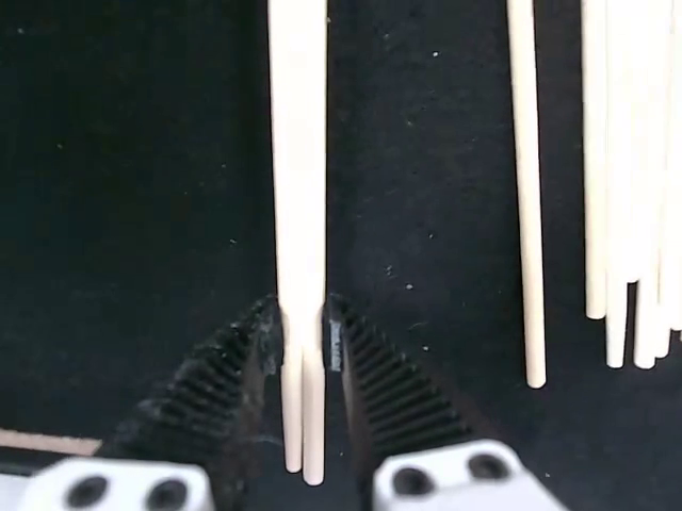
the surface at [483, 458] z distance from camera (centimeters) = 7.9
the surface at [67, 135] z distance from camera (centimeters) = 12.5
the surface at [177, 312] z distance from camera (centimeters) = 14.3
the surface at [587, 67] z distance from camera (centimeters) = 13.2
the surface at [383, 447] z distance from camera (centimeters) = 8.7
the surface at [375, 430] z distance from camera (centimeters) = 9.0
